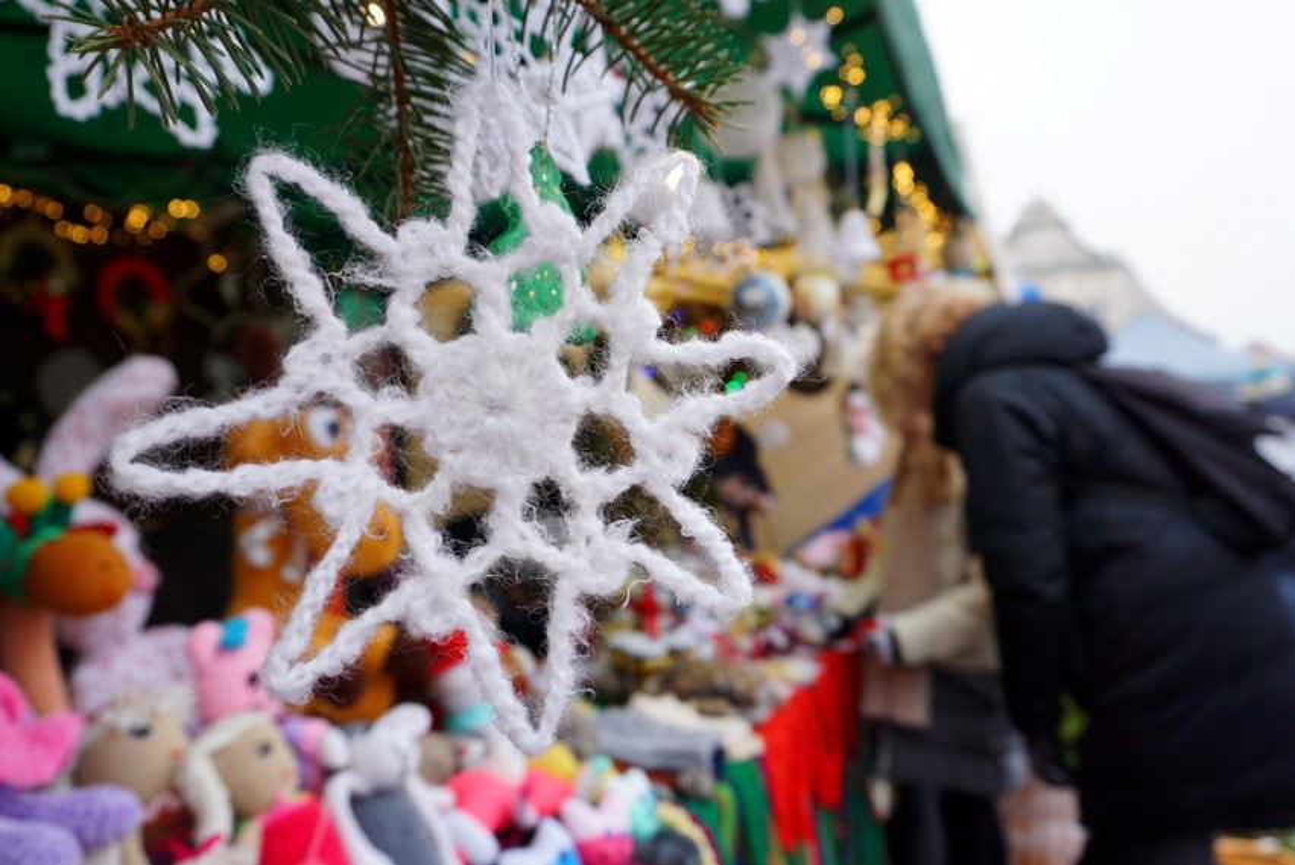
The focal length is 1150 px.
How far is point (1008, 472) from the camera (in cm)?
120.8
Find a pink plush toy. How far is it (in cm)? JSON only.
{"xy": [123, 631], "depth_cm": 95.0}
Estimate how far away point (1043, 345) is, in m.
1.274
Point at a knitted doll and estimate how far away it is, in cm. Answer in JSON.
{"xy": [254, 795], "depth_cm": 74.0}
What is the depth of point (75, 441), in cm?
92.7
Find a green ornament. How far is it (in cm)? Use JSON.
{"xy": [543, 275], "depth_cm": 45.9}
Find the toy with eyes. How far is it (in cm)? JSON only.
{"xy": [295, 514], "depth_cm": 89.0}
